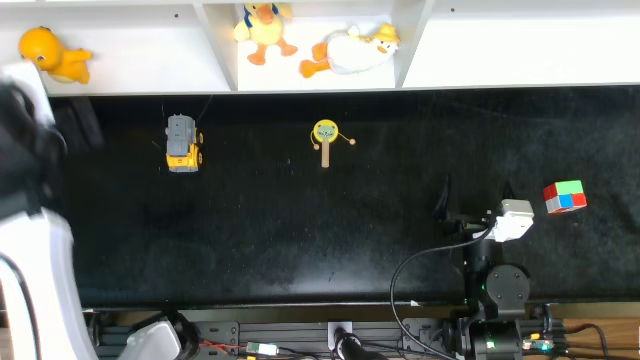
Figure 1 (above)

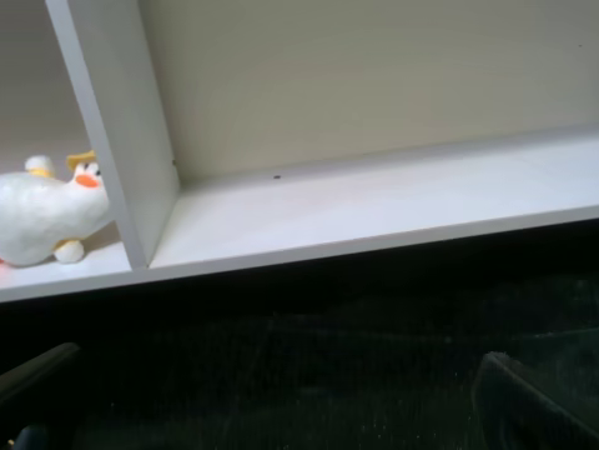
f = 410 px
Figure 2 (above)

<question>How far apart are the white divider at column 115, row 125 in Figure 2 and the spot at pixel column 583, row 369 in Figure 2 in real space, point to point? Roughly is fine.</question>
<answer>374 mm</answer>
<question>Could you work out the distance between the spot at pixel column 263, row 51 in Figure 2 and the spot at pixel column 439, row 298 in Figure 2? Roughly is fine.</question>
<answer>299 mm</answer>
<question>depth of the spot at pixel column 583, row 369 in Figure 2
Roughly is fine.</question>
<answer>294 mm</answer>
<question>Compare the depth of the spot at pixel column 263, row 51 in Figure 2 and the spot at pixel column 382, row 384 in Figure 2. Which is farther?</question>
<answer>the spot at pixel column 263, row 51 in Figure 2</answer>
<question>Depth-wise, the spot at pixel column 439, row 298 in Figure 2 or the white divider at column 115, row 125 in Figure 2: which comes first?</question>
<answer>the white divider at column 115, row 125 in Figure 2</answer>
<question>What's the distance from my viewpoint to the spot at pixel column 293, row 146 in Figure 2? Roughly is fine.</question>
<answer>472 mm</answer>
